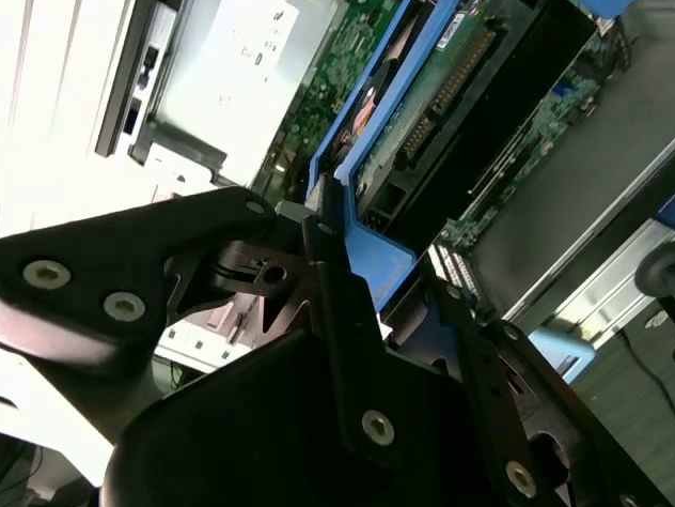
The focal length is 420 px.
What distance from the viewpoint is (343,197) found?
0.494 feet

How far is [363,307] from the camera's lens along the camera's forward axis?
92mm

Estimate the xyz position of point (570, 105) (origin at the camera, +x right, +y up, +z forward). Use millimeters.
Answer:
(227, 144, 408)

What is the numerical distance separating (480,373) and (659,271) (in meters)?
0.560

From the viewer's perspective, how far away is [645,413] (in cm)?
188.7

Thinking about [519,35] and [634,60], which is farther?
[634,60]

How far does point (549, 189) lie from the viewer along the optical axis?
15.55 inches

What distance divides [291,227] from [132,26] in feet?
0.666

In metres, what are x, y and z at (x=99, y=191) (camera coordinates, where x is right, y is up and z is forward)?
(-0.270, 0.070, 0.477)

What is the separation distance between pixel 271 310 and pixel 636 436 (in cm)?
248.0

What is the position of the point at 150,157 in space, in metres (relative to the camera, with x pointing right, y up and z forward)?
(-0.126, 0.064, 0.282)

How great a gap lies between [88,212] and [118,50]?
0.299m

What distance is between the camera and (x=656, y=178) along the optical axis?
287 mm

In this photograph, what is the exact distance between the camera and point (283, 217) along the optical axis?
120mm

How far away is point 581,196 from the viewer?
34.2cm

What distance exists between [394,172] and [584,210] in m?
0.259

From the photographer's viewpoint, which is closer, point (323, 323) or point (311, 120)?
point (323, 323)

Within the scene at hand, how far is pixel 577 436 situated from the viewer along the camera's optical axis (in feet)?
0.313

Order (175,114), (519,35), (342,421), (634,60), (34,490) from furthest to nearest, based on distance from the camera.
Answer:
(34,490) → (634,60) → (175,114) → (519,35) → (342,421)

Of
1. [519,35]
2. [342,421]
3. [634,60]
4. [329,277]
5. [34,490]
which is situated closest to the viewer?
[342,421]

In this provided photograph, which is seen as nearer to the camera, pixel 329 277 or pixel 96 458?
pixel 96 458

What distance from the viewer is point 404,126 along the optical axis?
138 mm

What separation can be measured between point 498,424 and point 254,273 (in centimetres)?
6.4
